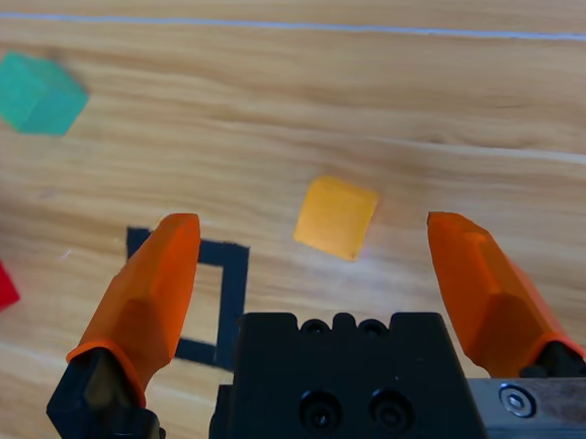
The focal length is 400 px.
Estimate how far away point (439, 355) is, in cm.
7.3
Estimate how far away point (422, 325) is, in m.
0.080
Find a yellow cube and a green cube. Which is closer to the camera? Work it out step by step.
Yellow cube: at (337, 208), depth ≈ 22.9 cm
Green cube: at (29, 90), depth ≈ 26.7 cm
Compare the depths: 22.9 < 26.7
Closer: yellow cube
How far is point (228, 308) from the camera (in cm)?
29.8
